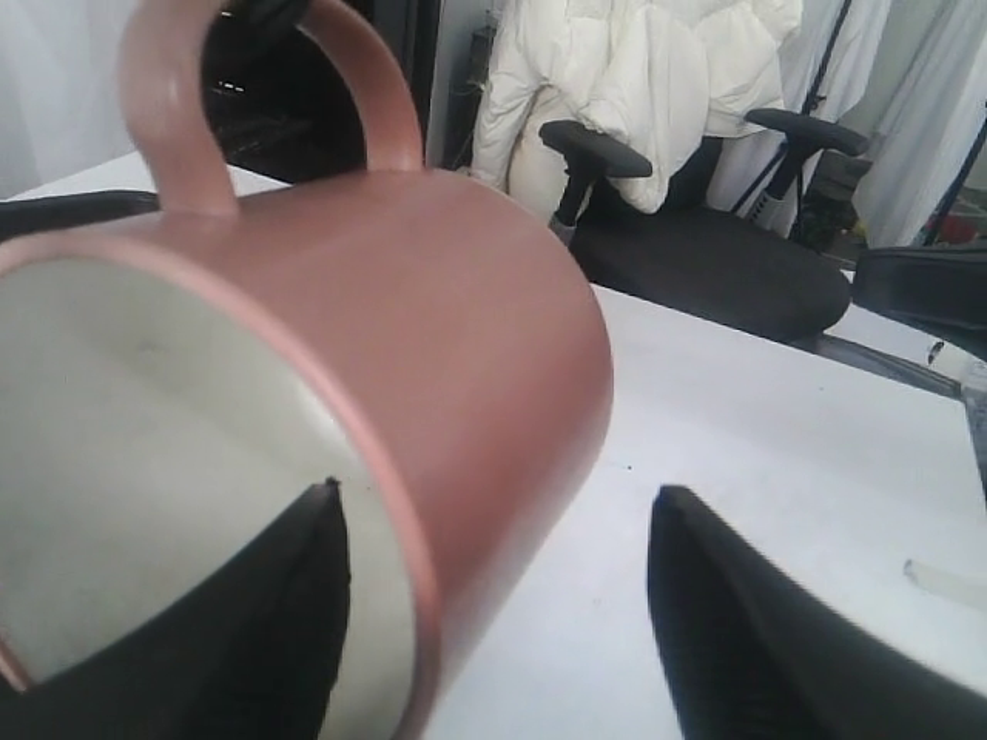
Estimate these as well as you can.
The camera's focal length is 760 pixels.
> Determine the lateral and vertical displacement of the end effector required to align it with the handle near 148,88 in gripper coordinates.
5.2 cm left, 6.6 cm up
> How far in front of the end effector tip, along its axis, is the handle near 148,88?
~1.7 cm
